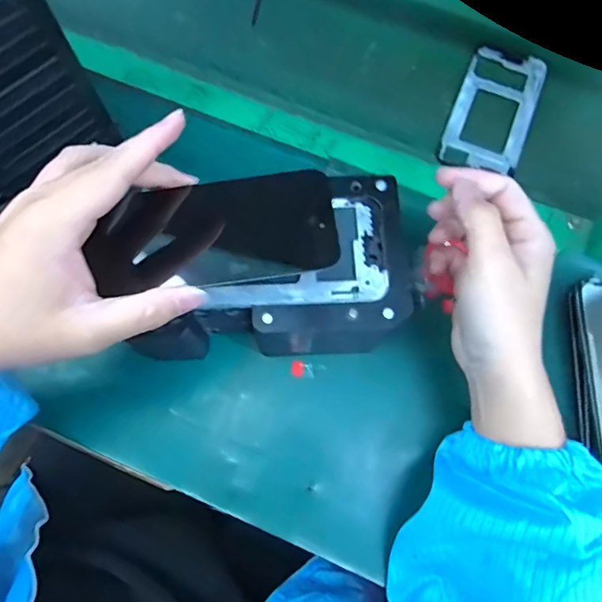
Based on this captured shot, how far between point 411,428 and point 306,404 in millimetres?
87

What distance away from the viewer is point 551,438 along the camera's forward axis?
266mm

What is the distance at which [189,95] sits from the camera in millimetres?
453

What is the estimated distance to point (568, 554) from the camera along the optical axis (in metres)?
0.23

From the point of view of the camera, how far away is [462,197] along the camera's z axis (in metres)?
0.29

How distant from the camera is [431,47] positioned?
1.569ft

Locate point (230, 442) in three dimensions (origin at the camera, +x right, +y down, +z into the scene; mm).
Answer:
(-54, 108, 342)

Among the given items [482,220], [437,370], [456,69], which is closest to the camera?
[482,220]

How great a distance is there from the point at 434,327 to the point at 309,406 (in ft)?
0.40

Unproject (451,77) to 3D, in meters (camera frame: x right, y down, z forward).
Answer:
(0.156, -0.232, 0.468)

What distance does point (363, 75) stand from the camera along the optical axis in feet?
1.56

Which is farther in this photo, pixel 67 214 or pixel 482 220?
pixel 482 220

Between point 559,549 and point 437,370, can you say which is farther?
point 437,370

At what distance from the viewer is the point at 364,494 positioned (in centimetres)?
34.4

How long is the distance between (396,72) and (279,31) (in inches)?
5.22

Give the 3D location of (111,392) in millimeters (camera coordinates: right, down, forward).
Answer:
(-150, 72, 357)

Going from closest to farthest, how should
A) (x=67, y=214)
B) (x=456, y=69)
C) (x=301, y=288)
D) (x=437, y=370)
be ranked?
(x=67, y=214) → (x=301, y=288) → (x=437, y=370) → (x=456, y=69)

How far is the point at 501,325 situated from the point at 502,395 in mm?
44

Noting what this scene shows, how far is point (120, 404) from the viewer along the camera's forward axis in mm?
355

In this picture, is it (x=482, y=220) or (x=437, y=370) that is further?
(x=437, y=370)

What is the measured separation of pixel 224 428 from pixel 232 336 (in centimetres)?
7.3

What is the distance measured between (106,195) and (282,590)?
0.32 metres

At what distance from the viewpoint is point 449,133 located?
445 mm
